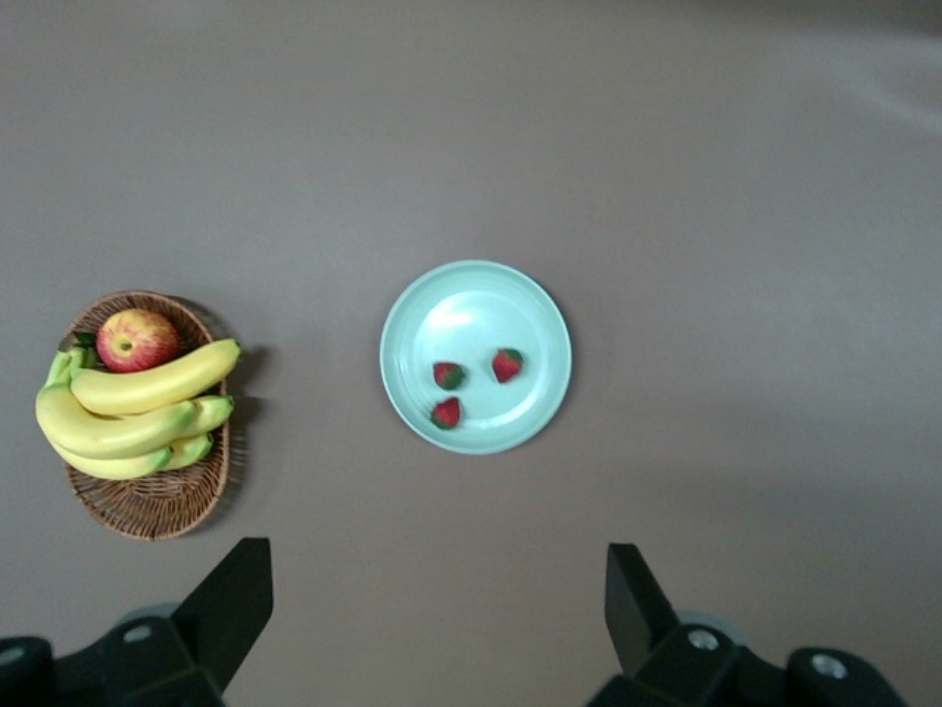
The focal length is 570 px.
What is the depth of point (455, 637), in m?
0.635
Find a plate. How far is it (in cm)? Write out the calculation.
Position in the image: (465, 310)
Edges: (380, 357), (571, 357)
Apparent size = 571 − 380 = 191 px
True size ≈ 19.9 cm
Depth = focal length × true size / apparent size = 570 × 19.9 / 191 = 59.4 cm
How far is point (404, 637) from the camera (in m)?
0.643
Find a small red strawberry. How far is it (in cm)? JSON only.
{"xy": [446, 413], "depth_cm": 59.4}
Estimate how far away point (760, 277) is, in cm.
57.5
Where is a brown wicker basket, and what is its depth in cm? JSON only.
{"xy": [158, 507], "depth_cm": 65.3}
